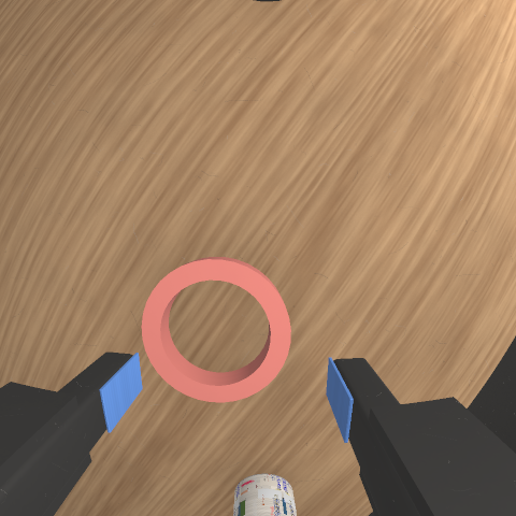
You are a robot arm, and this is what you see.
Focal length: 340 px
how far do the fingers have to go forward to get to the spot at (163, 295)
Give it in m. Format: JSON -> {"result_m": 0.111}
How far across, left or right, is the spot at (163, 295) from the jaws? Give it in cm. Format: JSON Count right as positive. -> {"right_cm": -5.6}
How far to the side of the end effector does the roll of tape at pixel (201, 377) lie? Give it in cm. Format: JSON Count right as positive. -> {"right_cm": -3.4}
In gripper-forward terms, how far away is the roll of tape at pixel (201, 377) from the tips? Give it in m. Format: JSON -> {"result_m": 0.120}
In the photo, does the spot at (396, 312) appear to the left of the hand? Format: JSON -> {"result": false}
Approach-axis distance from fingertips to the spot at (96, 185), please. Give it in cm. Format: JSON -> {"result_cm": 13.4}
